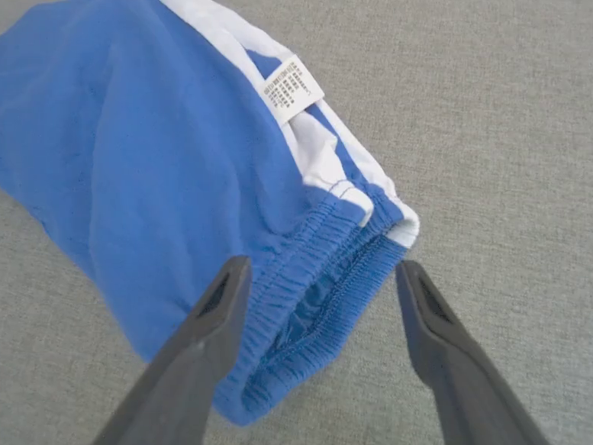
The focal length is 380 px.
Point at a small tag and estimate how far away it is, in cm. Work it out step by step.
Pixel: (290, 91)
Endpoints: (268, 103), (310, 75)
Apparent size = √((310 - 268)² + (103 - 75)²) = 50 px
Physical size ≈ 2.4 cm
Depth = focal length × physical size / apparent size = 380 × 2.4 / 50 = 18.2 cm
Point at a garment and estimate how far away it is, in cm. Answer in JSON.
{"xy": [124, 130], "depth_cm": 17.7}
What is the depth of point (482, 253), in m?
0.170
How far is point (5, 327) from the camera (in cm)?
18.8
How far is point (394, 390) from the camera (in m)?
0.157
